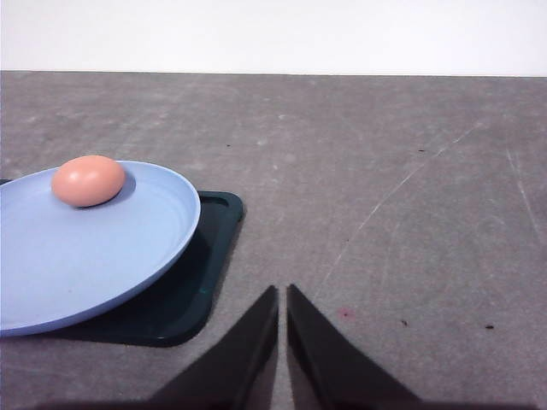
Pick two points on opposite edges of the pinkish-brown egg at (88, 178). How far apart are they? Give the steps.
True span ≈ 4.6 cm
Edge pixels: (88, 155), (88, 207)
Span in pixels = 207 - 155 = 52 px
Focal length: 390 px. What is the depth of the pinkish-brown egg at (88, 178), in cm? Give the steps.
Distance from the camera = focal length * true span / span in pixels = 390 * 4.6 / 52 = 34.5 cm
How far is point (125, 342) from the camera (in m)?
0.240
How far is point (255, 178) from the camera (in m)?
0.401
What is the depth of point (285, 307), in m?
0.253
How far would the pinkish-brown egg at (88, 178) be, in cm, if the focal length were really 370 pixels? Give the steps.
Distance from the camera = focal length * true span / span in pixels = 370 * 4.6 / 52 = 32.7 cm
